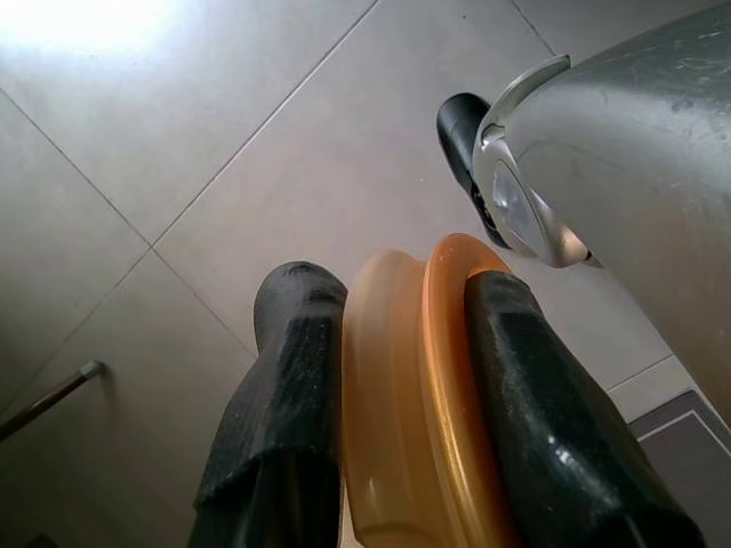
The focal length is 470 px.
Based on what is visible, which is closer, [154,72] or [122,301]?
[154,72]

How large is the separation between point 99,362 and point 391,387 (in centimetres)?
87.1

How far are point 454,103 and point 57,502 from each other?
1.06 metres

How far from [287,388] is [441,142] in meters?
0.54

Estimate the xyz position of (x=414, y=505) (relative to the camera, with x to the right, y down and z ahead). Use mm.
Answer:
(6, 32, 63)

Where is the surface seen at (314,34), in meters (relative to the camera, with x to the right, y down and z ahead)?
(-0.069, -0.295, 0.564)

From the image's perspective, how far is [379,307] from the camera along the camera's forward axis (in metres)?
0.08

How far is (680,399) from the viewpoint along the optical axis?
0.62 metres

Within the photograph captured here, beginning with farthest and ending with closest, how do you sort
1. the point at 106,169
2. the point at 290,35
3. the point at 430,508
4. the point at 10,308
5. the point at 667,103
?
the point at 10,308
the point at 106,169
the point at 290,35
the point at 667,103
the point at 430,508

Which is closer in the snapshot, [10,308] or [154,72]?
[154,72]

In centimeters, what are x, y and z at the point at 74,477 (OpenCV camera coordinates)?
(-58.0, 40.0, 89.4)

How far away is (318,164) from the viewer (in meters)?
0.61

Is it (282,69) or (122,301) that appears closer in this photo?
(282,69)

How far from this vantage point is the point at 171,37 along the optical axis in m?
0.59

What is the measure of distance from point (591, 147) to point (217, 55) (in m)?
0.58

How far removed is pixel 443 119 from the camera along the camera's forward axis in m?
0.55

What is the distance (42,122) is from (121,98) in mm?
142

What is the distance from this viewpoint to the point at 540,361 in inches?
2.52

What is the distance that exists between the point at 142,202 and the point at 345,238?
0.31 meters

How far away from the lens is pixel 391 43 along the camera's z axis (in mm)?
551

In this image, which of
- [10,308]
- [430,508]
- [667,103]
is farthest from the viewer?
[10,308]

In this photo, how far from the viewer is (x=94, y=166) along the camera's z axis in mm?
671

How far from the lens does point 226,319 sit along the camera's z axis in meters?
0.70
